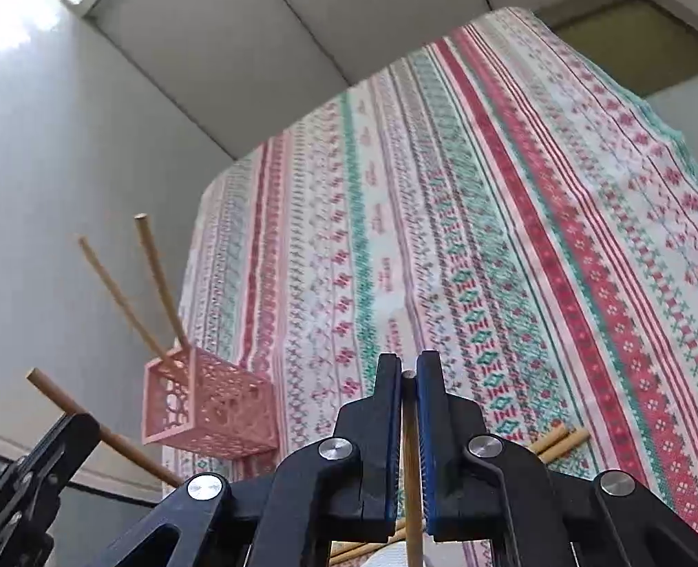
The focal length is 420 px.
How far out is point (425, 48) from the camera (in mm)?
525

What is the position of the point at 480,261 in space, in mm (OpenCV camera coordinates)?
(104, -17, 326)

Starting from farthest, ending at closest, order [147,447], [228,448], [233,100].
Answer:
1. [233,100]
2. [147,447]
3. [228,448]

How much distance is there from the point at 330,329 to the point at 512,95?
306 millimetres

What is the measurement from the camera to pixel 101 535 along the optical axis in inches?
15.11

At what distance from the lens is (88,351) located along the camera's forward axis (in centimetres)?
59.0

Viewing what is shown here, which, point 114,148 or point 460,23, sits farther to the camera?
point 460,23

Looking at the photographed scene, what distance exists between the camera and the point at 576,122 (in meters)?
0.333

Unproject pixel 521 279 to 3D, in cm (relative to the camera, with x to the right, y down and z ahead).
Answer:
(12.9, -0.2, 30.0)

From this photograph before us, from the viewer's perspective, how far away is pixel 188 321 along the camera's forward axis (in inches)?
21.24

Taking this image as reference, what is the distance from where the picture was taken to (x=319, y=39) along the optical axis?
0.883 m

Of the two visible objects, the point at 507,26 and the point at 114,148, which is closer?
the point at 507,26

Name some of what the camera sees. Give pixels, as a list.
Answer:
- thinner chopstick (413,517)

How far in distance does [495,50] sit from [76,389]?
29.97 inches

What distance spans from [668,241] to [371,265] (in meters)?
0.261

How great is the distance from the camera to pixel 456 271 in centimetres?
33.3

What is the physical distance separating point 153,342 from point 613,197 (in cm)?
38.9

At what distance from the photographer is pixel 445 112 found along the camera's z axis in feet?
1.461
